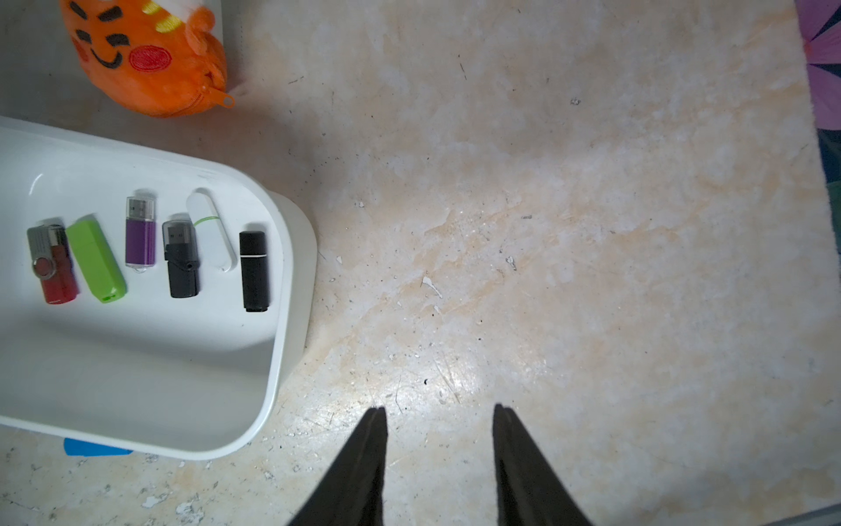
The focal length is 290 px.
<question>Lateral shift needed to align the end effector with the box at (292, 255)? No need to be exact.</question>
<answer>Left: 0.08m.</answer>
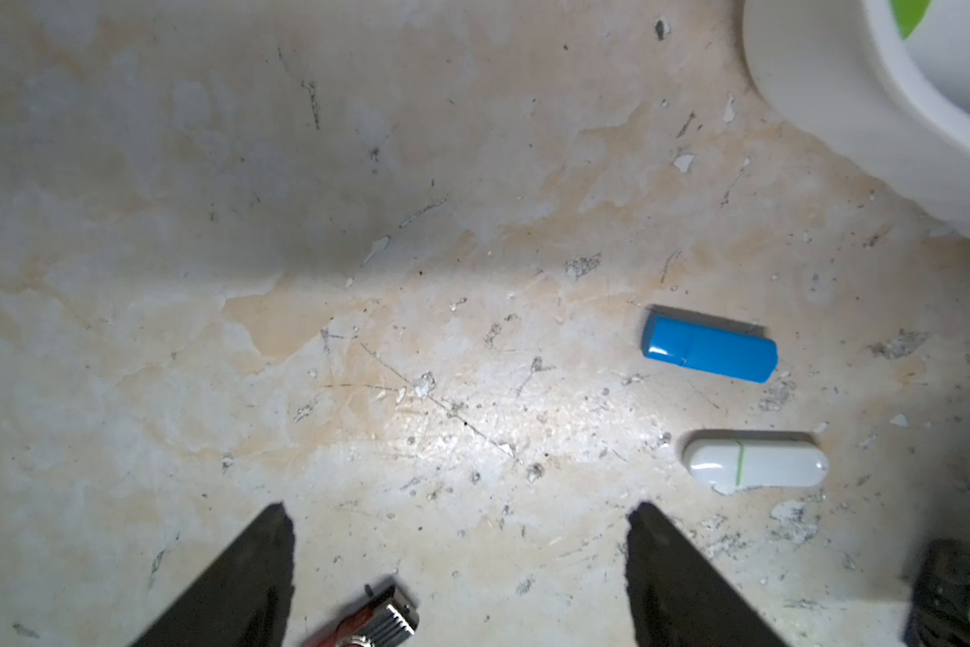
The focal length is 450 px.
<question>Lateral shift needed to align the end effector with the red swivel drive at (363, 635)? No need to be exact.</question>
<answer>Left: 0.05m.</answer>
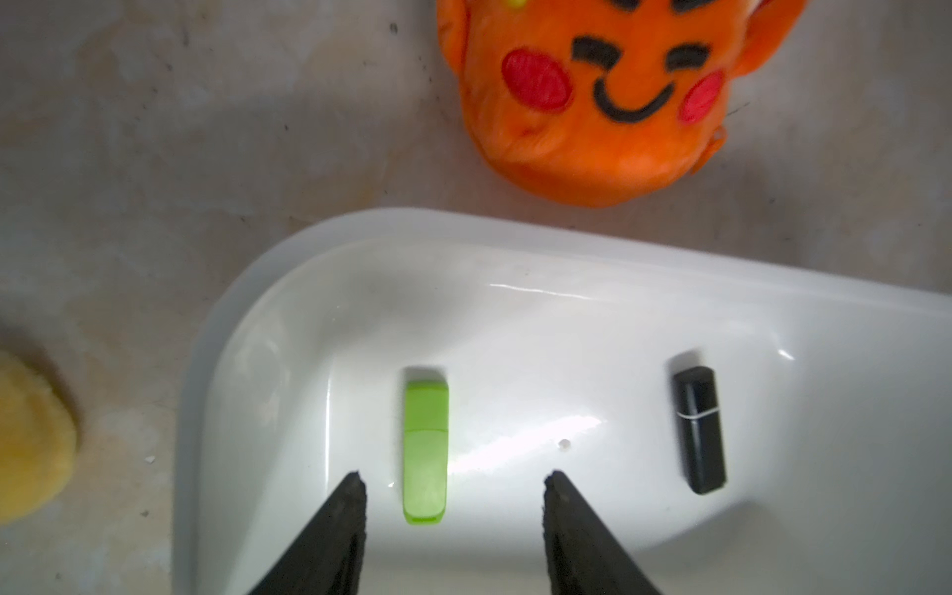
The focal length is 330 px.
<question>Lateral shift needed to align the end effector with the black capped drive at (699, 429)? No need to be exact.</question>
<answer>Right: 0.10m.</answer>
